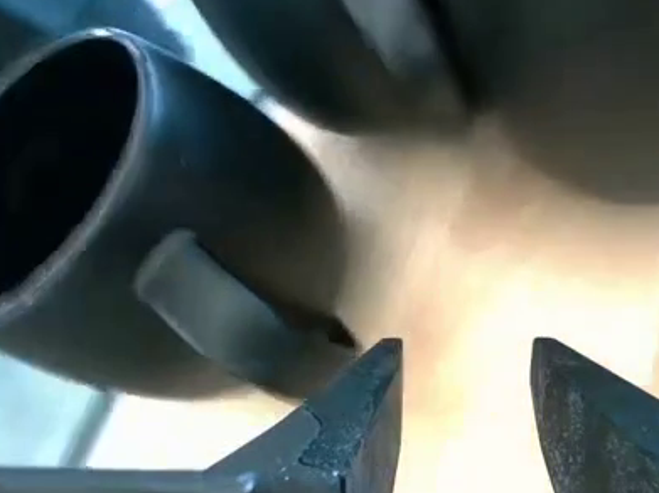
the surface at (137, 64) depth: 14.2cm
camera depth of the surface at (545, 32): 10.6cm
the surface at (363, 384)/the surface at (300, 249) farther from lens: The surface at (300, 249)
camera-to-surface at (583, 466) distance: 7.3cm
depth at the surface at (336, 86): 18.1cm
the surface at (63, 69) depth: 16.7cm
